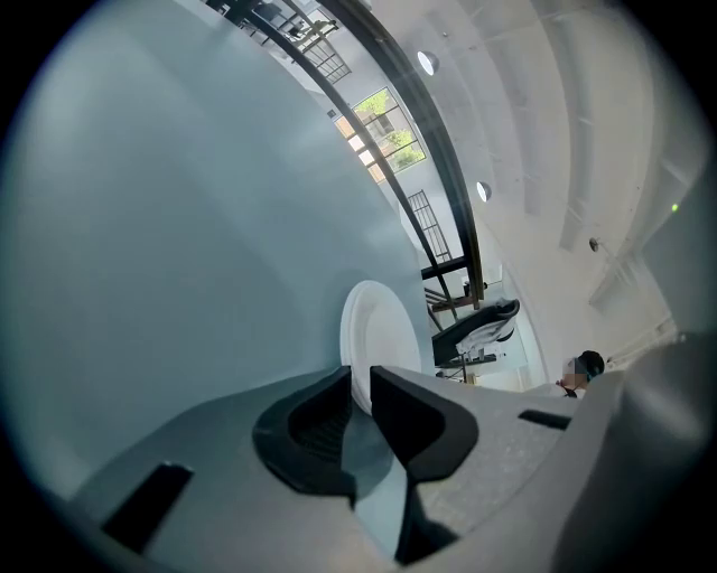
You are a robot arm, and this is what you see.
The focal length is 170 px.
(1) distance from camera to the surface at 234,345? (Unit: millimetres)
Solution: 75
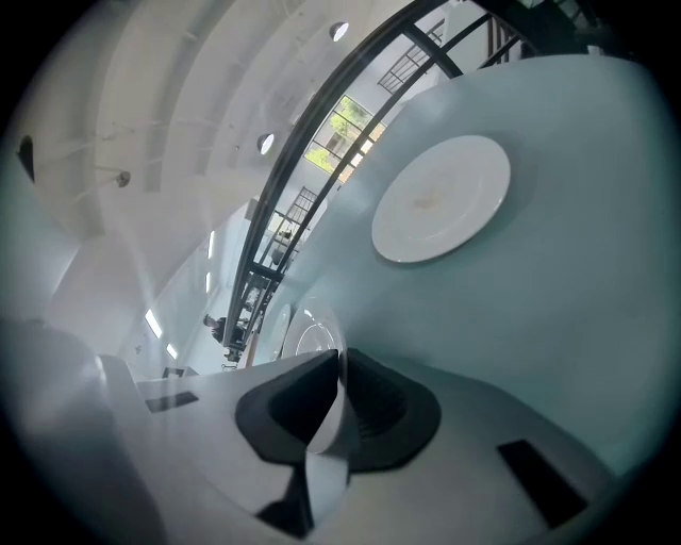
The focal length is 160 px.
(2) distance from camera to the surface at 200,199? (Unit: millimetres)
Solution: 2781
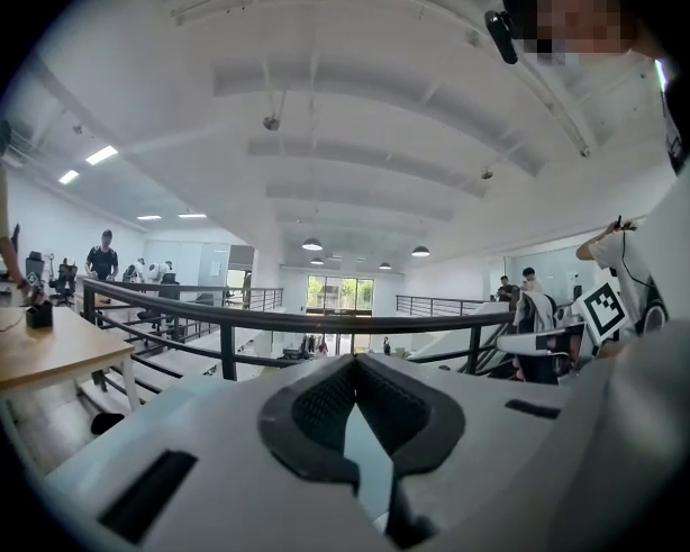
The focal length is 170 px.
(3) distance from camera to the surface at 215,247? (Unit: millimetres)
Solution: 4645
